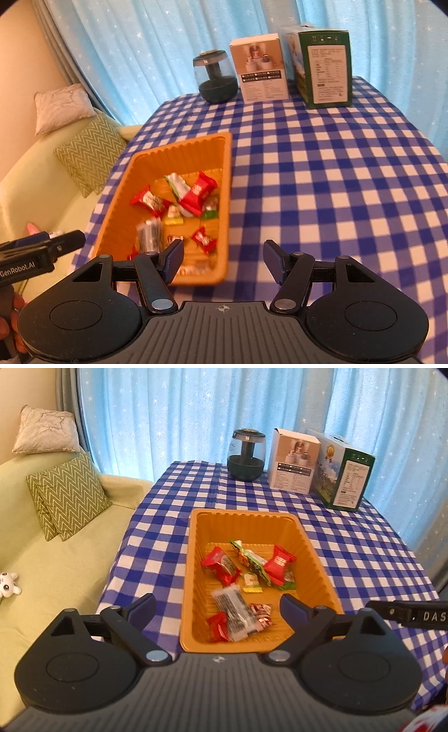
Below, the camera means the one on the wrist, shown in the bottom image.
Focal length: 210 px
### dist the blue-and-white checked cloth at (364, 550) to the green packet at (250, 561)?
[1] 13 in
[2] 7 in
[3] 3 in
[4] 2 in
[1]

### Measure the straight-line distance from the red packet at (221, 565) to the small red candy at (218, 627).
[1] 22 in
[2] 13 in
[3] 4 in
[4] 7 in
[3]

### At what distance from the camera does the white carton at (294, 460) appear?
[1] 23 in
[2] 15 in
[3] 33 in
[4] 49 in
[1]

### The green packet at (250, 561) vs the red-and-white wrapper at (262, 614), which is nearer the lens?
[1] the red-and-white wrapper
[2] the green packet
[1]

